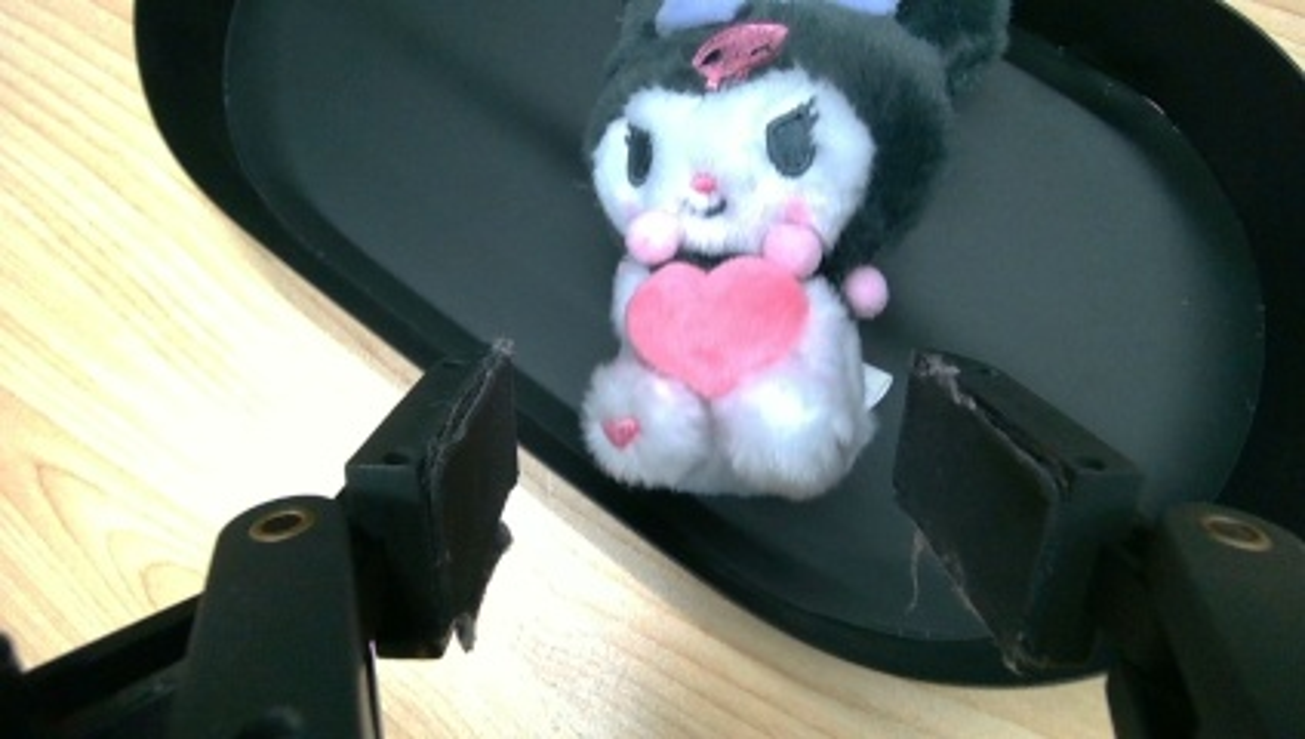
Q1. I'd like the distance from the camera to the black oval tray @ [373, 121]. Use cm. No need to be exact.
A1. 19 centimeters

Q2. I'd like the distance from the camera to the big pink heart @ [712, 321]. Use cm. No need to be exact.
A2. 11 centimeters

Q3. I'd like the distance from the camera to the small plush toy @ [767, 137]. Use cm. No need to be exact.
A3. 12 centimeters

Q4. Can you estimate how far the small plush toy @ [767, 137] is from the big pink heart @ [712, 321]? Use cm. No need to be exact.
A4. 4 centimeters

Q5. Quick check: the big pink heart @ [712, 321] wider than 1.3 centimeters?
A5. Yes

